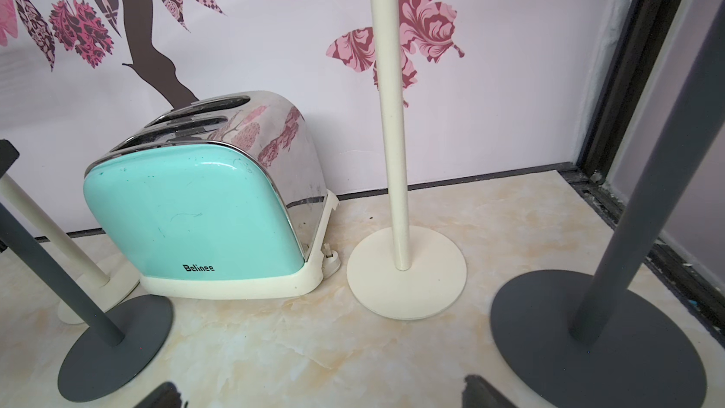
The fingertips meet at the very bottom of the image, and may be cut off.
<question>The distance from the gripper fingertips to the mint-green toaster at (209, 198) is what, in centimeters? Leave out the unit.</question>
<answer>23.3</answer>
